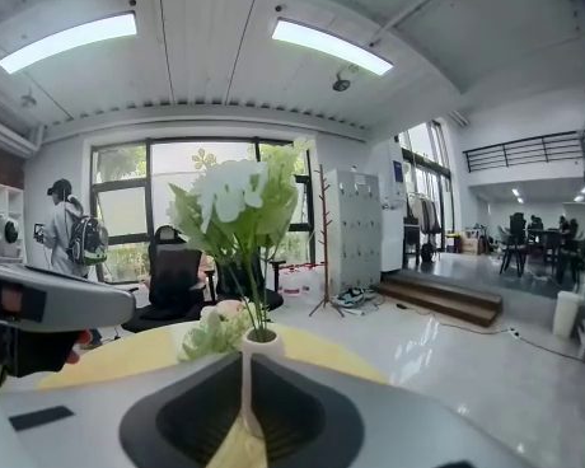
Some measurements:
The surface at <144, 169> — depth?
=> roughly 87.0 in
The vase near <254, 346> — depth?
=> roughly 5.8 in
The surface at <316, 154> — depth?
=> roughly 121.9 in
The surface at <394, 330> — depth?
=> roughly 67.2 in
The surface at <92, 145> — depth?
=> roughly 69.6 in
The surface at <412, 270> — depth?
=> roughly 126.0 in
